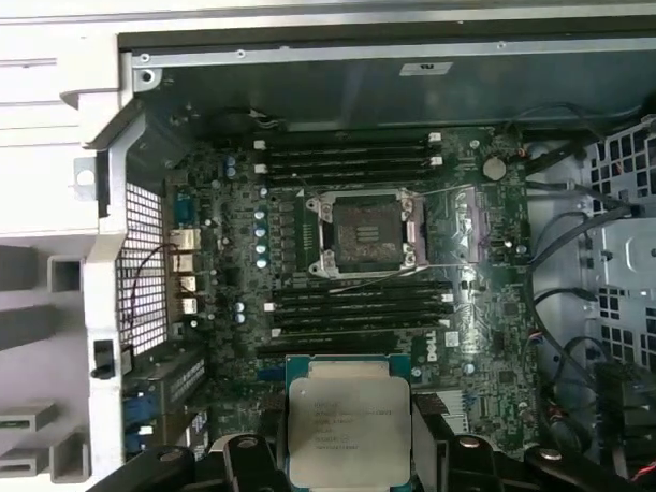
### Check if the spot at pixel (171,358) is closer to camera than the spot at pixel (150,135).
No

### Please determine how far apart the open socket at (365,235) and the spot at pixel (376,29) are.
About 17.9 centimeters

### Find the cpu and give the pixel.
(349,430)

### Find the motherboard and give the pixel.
(486,308)

